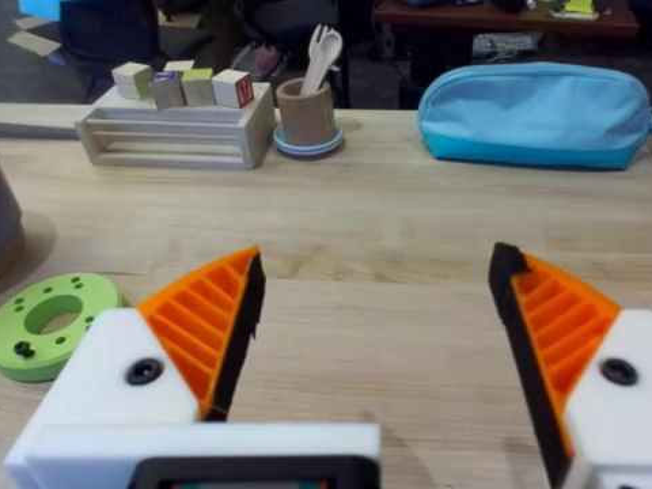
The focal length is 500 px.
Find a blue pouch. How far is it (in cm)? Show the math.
Location: (542, 116)
Endpoints: (535, 165), (539, 62)
Size in pixels = √((539 - 535)² + (165 - 62)²) = 103 px
Physical size ≈ 10.2 cm
Depth = focal length × physical size / size in pixels = 500 × 10.2 / 103 = 49.5 cm
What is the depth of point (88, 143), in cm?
53.1
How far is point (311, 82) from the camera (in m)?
0.531
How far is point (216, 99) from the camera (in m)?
0.532
